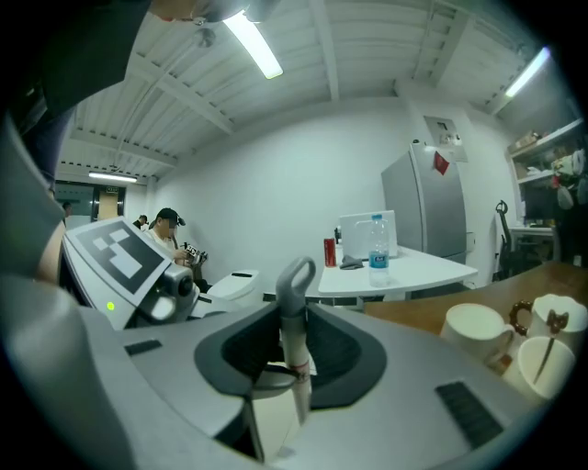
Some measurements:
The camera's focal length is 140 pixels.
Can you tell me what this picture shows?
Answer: A fisheye view from a gripper holding a loop-ended handle in a white room, with mugs on a wooden surface, a white table with a bottle and red can, a grey fridge, and a person in a cap in the background.
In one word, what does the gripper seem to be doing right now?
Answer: Holding
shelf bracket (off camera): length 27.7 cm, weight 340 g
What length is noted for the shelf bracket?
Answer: The shelf bracket's length is noted as 27.7 cm.
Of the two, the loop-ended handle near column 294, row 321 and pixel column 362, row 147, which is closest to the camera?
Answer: The loop-ended handle near column 294, row 321 is nearer the lens.
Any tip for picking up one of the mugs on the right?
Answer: Grip it gently and keep it upright.
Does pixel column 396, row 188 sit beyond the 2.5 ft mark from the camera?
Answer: yes
